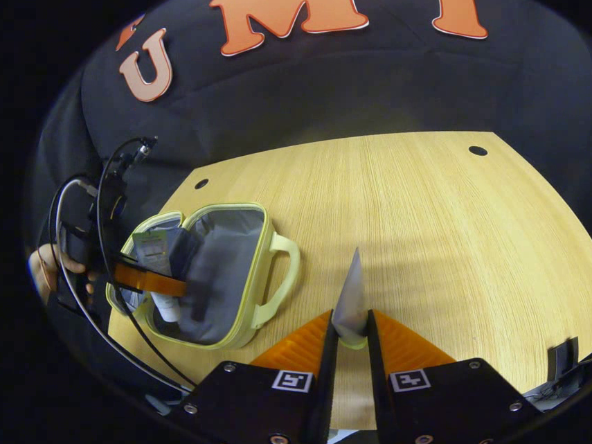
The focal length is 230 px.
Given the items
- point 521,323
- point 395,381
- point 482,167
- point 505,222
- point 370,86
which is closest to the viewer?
point 395,381

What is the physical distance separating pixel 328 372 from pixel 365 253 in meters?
0.28

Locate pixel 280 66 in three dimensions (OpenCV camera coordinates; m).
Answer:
(-0.069, -0.429, 0.425)

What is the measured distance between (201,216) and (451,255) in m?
0.48

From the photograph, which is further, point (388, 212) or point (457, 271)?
point (388, 212)

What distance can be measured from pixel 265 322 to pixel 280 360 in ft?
0.77

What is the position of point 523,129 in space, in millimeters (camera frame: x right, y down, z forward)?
(715, -363, 370)

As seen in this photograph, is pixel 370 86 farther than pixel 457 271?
Yes

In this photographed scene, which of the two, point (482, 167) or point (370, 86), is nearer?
point (482, 167)

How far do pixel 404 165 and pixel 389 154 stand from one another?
6.1cm

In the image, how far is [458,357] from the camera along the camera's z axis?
0.17 metres

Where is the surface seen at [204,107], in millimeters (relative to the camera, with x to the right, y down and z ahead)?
(-297, -374, 544)

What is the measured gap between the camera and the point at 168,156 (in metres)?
0.71

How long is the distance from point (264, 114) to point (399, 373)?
2.189 feet

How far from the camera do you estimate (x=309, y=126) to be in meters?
0.59

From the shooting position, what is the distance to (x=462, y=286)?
236 millimetres

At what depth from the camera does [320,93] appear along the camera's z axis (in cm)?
48.5

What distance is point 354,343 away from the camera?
4.74 inches

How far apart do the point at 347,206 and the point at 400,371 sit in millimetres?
372

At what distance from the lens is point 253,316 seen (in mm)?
274

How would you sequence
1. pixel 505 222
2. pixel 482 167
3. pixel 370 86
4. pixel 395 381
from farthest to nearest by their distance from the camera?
pixel 370 86 → pixel 482 167 → pixel 505 222 → pixel 395 381

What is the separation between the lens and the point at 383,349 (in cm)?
8.6

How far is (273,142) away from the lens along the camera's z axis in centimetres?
65.9
